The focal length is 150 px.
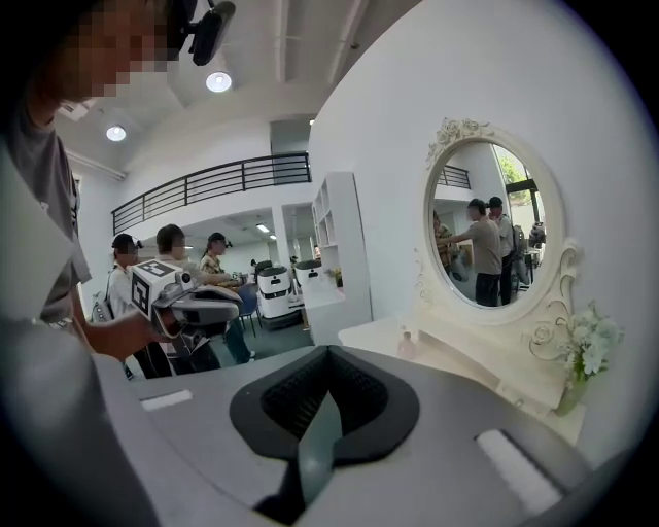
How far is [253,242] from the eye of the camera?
17.780ft

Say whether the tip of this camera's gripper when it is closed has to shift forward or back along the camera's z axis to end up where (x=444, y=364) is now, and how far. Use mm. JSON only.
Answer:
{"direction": "forward", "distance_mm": 344}

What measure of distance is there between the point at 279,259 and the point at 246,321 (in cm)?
152.9

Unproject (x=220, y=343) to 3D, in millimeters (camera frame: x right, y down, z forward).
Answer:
(-1934, 1402, 2275)

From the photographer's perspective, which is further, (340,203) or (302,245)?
(302,245)

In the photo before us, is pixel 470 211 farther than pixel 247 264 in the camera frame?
No

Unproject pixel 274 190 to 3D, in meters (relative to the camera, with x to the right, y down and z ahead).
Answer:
(-1.222, -1.634, 3.166)

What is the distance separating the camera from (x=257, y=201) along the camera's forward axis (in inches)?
123.02

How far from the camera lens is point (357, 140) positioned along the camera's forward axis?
1052 mm

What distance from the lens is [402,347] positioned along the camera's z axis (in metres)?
0.556

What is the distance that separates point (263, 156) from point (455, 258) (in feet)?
13.936

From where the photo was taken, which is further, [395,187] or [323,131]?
[323,131]

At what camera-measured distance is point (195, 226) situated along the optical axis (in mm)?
3113

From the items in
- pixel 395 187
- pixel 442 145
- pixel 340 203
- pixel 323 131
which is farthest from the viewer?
pixel 323 131

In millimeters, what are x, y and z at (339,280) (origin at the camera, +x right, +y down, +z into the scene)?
(117, 193, 1873)

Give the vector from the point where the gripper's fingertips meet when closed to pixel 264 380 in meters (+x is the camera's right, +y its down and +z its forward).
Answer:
(-0.022, -0.002, -0.050)

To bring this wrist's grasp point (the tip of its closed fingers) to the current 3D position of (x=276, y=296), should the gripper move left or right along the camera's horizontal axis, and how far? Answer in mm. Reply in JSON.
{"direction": "left", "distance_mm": 906}

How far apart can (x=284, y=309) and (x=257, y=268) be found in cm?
87.3

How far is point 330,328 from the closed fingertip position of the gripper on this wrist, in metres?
1.426

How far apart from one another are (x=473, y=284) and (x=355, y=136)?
132.3 cm

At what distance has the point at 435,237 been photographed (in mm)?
624

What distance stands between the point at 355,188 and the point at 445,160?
929 millimetres

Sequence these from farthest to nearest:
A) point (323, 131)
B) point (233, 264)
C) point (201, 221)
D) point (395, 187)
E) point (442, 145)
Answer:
point (233, 264)
point (201, 221)
point (323, 131)
point (395, 187)
point (442, 145)

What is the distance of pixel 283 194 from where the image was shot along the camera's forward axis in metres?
3.195

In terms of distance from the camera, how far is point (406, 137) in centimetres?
58.5

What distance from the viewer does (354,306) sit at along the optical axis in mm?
1437

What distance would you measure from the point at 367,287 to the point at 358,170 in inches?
40.97
